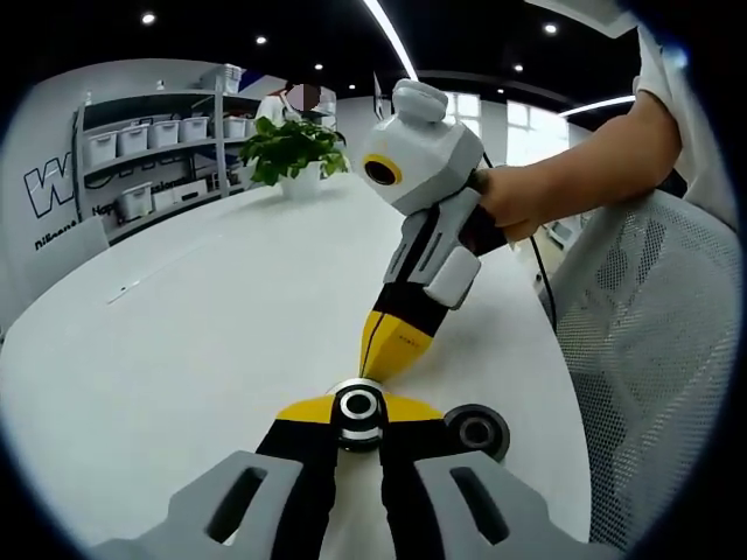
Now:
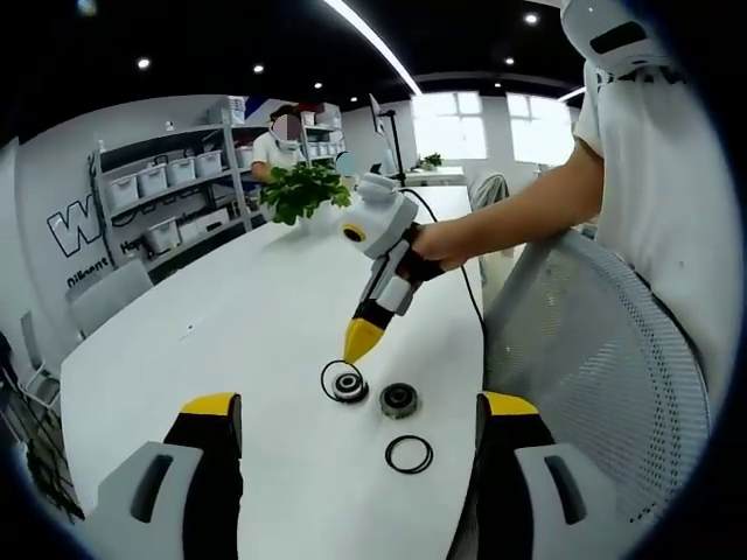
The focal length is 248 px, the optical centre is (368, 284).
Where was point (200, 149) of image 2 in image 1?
[187, 115]
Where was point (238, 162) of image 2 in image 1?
[224, 132]
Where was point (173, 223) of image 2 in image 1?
[148, 189]
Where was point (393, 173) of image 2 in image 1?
hidden
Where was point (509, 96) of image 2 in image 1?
[510, 104]
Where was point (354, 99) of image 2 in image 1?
[352, 87]
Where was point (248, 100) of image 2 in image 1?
[244, 73]
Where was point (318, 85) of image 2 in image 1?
[318, 67]
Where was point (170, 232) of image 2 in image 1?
[144, 198]
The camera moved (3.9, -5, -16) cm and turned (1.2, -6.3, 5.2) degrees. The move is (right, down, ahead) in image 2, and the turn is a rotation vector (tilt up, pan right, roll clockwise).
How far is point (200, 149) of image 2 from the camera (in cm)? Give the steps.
Match in image 1: (187, 115)
Lens distortion: too large to triangulate
Depth ≈ 210.7 cm
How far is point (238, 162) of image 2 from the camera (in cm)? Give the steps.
Match in image 1: (224, 132)
Lens distortion: too large to triangulate
Depth ≈ 228.7 cm
